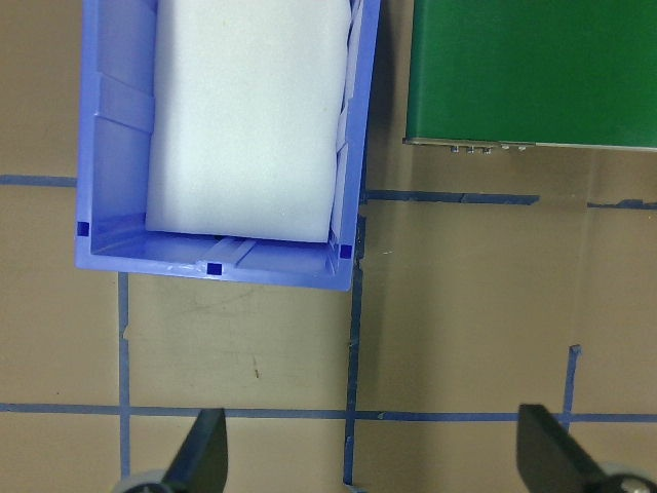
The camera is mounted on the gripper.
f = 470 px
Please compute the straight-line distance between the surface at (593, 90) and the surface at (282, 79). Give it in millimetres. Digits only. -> 273
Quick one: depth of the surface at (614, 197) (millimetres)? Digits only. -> 496
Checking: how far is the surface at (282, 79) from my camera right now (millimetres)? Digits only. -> 436
